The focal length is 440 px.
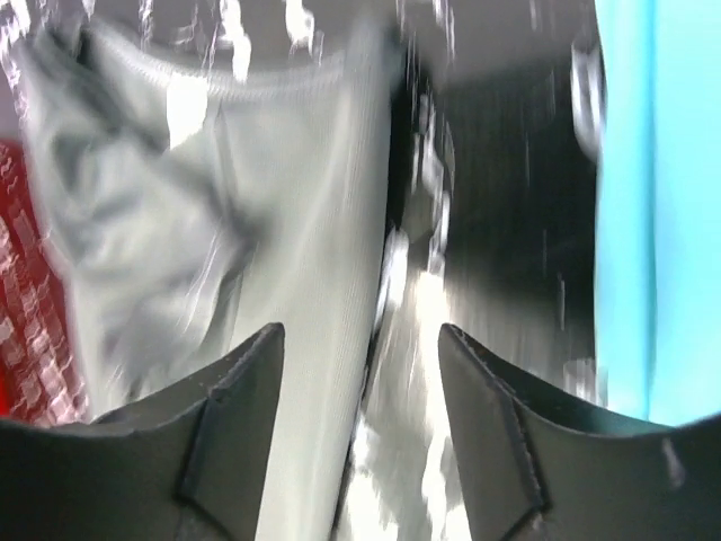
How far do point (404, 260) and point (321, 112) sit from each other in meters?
0.065

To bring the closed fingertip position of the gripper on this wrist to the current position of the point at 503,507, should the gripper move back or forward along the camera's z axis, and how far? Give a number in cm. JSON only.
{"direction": "back", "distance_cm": 6.7}

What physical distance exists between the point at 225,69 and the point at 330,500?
21.5 cm

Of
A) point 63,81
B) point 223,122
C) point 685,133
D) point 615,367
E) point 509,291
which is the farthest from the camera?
point 63,81

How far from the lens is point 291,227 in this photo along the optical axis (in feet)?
0.624

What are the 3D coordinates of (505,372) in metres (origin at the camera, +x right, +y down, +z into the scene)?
(0.031, 0.022, 0.098)

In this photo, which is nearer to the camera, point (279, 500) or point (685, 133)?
point (685, 133)

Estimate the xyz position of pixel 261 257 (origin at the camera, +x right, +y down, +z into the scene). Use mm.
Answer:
(-48, -8, 204)

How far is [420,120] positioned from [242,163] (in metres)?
0.085

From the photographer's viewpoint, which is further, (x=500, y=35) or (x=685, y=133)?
(x=500, y=35)

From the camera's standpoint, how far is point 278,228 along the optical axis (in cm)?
19.5

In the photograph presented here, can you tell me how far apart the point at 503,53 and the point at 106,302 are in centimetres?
23.6

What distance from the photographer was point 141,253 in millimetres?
233

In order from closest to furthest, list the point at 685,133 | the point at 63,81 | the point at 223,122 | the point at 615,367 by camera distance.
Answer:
the point at 685,133 → the point at 615,367 → the point at 223,122 → the point at 63,81

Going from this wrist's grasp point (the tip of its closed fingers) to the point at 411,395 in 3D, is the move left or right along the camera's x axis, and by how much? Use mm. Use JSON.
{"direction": "right", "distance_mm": 22}

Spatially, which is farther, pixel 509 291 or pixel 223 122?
pixel 223 122

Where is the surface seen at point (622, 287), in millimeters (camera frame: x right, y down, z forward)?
(75, 4, 128)

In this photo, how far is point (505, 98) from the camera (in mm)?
139

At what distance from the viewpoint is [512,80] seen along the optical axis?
13.7cm

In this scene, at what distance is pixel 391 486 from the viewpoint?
0.689 ft

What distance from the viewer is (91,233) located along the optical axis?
0.807 ft

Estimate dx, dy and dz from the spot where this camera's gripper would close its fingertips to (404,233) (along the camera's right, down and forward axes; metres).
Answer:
(0.017, -0.035, 0.021)

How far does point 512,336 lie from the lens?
0.160 m

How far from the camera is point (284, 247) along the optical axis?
19.5 cm

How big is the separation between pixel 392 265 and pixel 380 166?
0.129ft

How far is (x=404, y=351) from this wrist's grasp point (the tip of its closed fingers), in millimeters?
42

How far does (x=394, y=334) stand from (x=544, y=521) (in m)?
0.118
